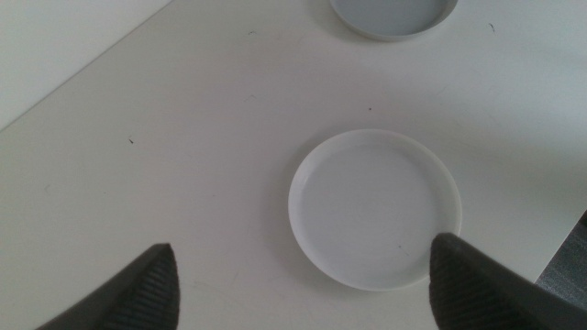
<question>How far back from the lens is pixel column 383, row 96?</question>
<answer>It's about 543 mm away.</answer>
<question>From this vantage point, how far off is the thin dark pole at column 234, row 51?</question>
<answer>I'd need a view that shows the thin dark pole, and this one doesn't.</answer>
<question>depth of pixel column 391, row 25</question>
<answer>595 mm from the camera.</answer>
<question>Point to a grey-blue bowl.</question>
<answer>column 394, row 14</answer>
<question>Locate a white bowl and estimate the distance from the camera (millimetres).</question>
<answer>column 375, row 206, 463 mm</answer>
